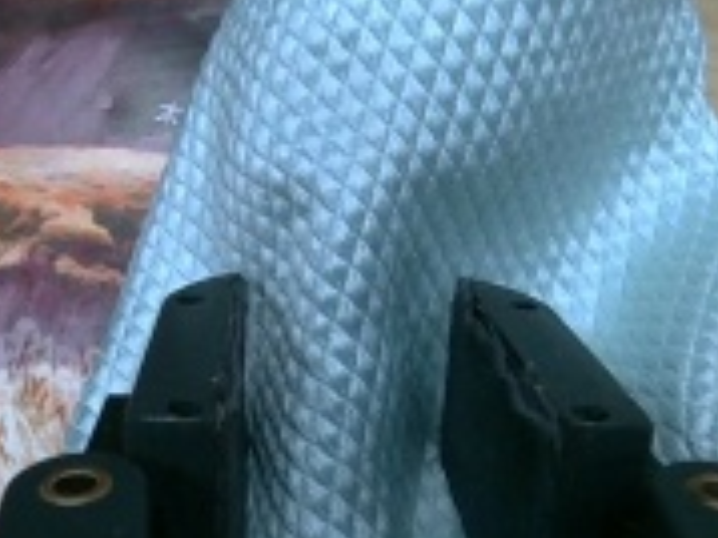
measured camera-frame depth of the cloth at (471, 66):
9.7 centimeters.
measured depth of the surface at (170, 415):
6.9 centimeters.
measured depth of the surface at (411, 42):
9.6 centimeters.
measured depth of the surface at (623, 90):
11.0 centimeters.
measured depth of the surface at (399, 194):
9.6 centimeters.
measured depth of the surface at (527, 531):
7.6 centimeters.
